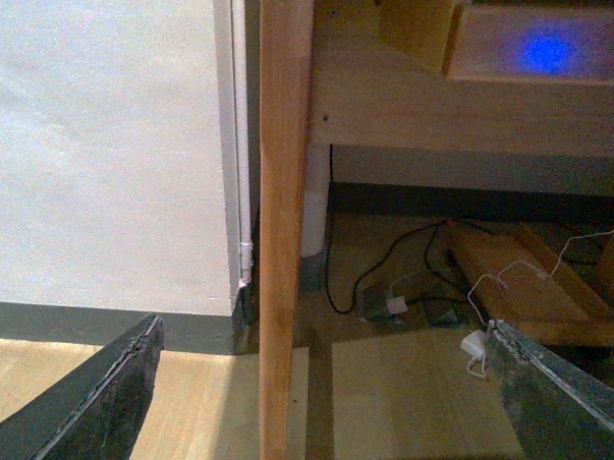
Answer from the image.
Q: From the wrist cam's point of view, where is the desk leg at (286, 16) relative to the gripper's aim, horizontally and vertically? I need it in m. Roughly is fine.
A: 0.01 m left and 0.07 m up
Q: The desk leg at (286, 16) — how far ahead of the fingertips along the approach axis? I need it in m. Roughly is fine.
A: 0.25 m
